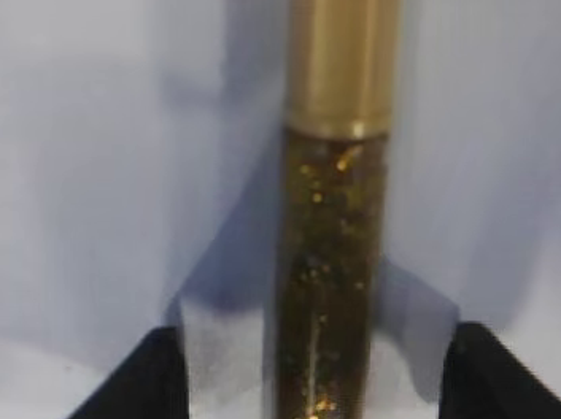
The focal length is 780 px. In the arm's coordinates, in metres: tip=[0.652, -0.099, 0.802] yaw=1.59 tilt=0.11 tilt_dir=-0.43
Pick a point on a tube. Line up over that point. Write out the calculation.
Tube: pixel (329, 311)
Spot straight below the gripper: (310, 348)
Offset right in the image ≈ 0.003 m
Offset up in the image ≈ 0.014 m
Image right, in the arm's axes = (cos(yaw), sin(yaw)) = (cos(1.59), sin(1.59)) = (-0.019, 1.000)
Image up, in the arm's axes = (-sin(yaw), cos(yaw)) = (-1.000, -0.019)
Move = offset right × image right + offset up × image up = 0.003 × (-0.019, 1.000) + 0.014 × (-1.000, -0.019) = (-0.014, 0.003) m
New position = tip + move = (0.652, -0.099) + (-0.014, 0.003) = (0.638, -0.096) m
Length of the move = √((-0.014)² + 0.003²) = 0.014 m
Lined up to begin with (within 0.02 m)? 0.014 < 0.02, so yes
